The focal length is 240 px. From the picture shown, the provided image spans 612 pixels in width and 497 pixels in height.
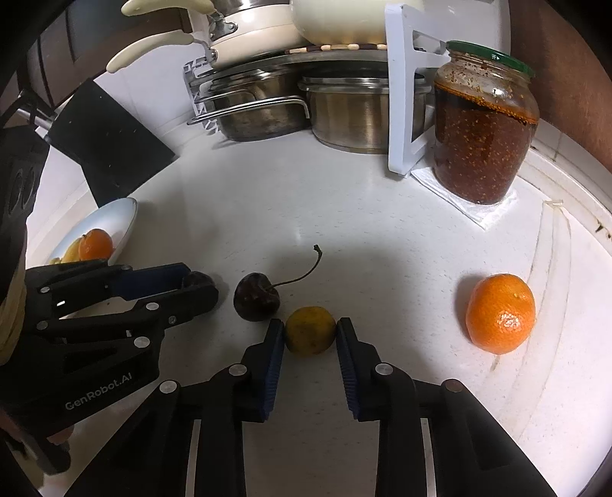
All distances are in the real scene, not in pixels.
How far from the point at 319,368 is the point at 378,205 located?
142 mm

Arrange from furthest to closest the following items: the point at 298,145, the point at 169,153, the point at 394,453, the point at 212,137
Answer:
the point at 212,137, the point at 169,153, the point at 298,145, the point at 394,453

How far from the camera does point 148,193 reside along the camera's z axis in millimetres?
292

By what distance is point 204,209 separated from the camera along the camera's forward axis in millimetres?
229

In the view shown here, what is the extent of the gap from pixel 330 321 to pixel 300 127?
1.038 feet

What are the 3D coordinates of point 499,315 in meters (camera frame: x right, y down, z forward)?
(0.096, 0.027, 0.088)

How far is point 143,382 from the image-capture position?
64 mm

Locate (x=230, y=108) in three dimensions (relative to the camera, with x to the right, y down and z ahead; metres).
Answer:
(-0.107, -0.209, 0.256)

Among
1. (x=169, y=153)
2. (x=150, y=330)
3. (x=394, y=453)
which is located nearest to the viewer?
(x=394, y=453)

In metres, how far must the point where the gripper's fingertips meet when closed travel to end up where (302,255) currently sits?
0.059

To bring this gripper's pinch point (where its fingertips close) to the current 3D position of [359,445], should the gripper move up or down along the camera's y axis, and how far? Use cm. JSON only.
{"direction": "down", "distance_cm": 5.5}

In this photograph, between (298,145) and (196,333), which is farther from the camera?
(298,145)

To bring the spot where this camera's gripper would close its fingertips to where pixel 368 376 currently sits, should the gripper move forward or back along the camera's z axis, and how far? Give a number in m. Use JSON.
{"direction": "back", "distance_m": 0.053}

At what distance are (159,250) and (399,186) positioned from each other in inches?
9.59

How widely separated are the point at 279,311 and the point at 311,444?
8.2 centimetres

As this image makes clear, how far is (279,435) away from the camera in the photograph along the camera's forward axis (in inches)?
3.87

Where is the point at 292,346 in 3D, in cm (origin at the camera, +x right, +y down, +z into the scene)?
(-0.8, 4.2, 11.4)

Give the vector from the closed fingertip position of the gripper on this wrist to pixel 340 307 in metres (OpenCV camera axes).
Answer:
(0.018, -0.009, 0.012)

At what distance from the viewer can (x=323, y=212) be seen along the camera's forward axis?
196 millimetres

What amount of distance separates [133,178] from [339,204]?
356 millimetres

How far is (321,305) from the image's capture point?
0.144m

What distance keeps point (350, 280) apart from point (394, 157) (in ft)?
0.389

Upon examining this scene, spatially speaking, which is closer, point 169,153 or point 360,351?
point 360,351

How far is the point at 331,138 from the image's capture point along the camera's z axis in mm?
262

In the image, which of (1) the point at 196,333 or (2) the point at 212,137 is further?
(2) the point at 212,137

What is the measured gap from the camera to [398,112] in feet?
0.482

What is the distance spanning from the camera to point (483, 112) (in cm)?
11.1
